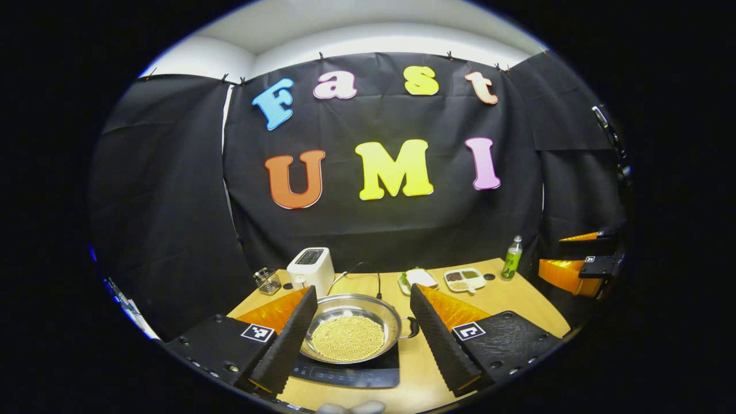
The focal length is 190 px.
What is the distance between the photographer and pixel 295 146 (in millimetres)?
769

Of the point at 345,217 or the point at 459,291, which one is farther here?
the point at 345,217

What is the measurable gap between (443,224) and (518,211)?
47.5 centimetres

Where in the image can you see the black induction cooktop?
[351,374]

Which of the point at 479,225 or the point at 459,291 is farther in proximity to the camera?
the point at 479,225

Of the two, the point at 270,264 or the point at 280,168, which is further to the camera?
the point at 270,264

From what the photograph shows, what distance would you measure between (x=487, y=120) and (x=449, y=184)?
47.2 cm

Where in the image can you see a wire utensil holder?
[267, 281]

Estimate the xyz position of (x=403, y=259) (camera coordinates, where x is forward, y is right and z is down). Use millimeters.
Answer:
(831, 171, 260)

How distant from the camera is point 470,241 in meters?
0.801

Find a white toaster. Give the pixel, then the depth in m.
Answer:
(310, 268), 0.556 m

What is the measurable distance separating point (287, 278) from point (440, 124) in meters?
1.071

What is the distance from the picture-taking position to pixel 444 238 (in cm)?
80.7

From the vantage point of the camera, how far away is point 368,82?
27.61 inches

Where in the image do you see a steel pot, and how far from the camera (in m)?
[351,333], 0.354 m

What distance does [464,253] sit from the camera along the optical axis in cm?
81.2

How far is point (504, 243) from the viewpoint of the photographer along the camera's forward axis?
780mm

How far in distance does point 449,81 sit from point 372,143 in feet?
2.019

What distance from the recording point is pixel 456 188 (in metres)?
0.768

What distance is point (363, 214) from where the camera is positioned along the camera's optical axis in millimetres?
811

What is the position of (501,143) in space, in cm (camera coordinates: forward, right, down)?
(69.7, 68.5, -39.1)
